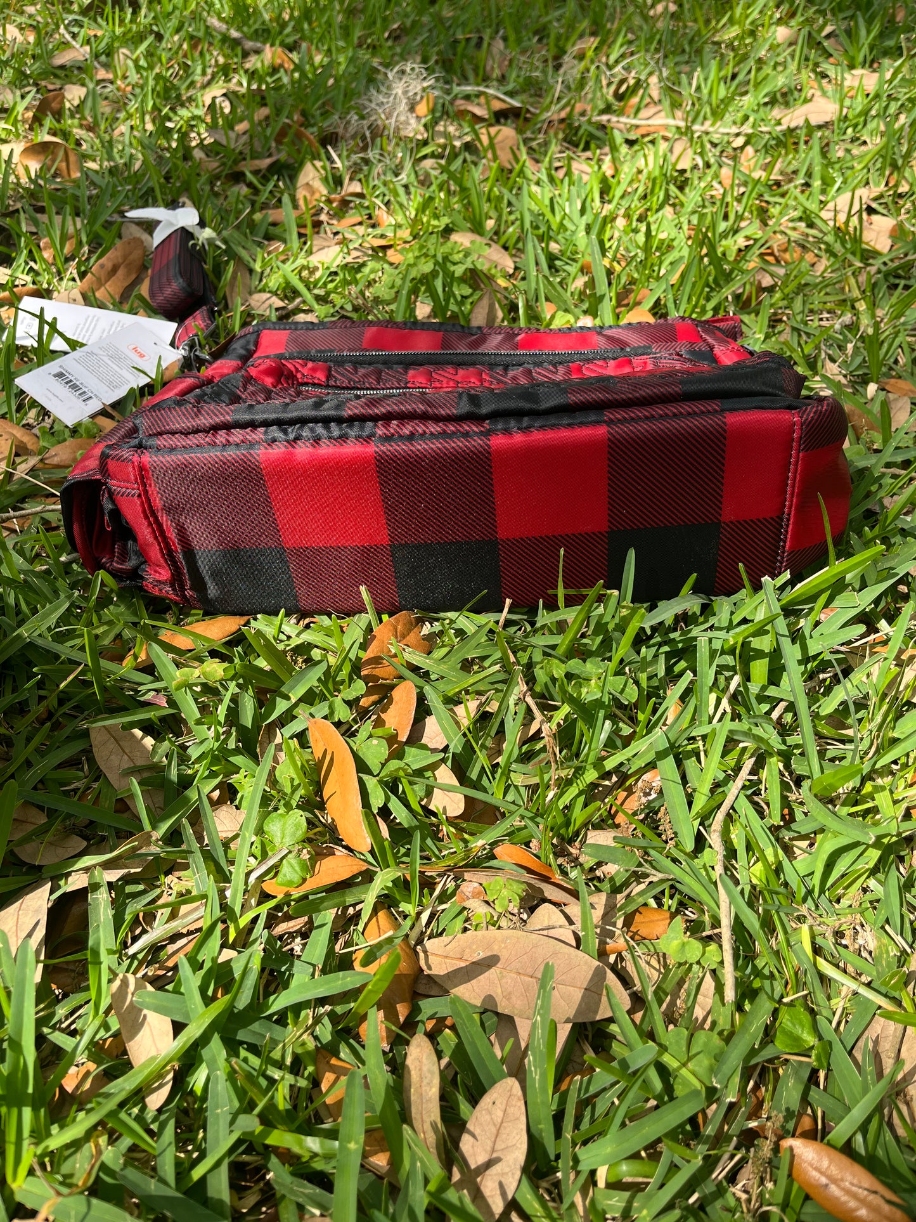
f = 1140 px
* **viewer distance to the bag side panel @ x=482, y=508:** 17.6 inches.
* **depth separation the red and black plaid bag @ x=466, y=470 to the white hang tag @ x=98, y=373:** 5.4 inches.
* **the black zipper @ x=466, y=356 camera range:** 20.0 inches.
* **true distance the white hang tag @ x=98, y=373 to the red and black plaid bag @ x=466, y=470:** 9.4 inches.
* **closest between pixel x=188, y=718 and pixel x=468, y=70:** Pixel x=188, y=718.
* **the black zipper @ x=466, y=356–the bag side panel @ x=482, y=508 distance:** 3.8 inches.
